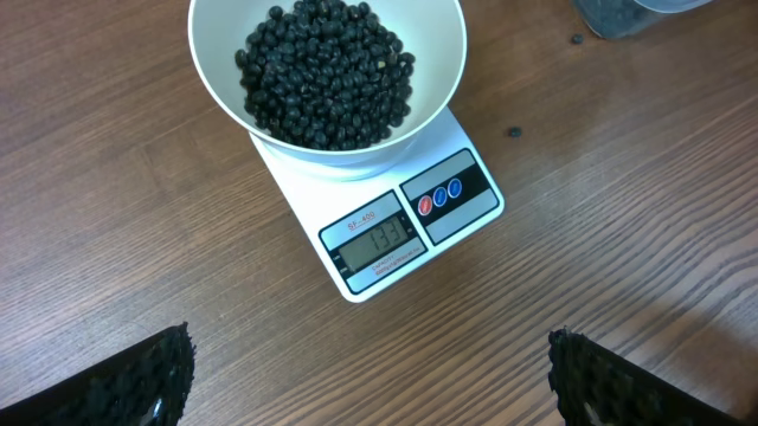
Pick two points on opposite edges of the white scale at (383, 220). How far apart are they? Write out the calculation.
Actual size ≈ 15.0 cm
Edges: (301, 221), (462, 129)
Apparent size = sqrt((462 - 301)^2 + (221 - 129)^2) = 185 px
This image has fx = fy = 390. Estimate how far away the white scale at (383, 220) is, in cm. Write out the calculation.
Distance from the camera = focal length * actual size / apparent size = 390 * 15.0 / 185 = 31.6 cm
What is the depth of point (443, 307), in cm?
30.8
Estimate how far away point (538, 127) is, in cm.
35.4
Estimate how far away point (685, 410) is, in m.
0.060
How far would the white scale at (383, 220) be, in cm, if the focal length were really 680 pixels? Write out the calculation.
Distance from the camera = focal length * actual size / apparent size = 680 * 15.0 / 185 = 55.1 cm
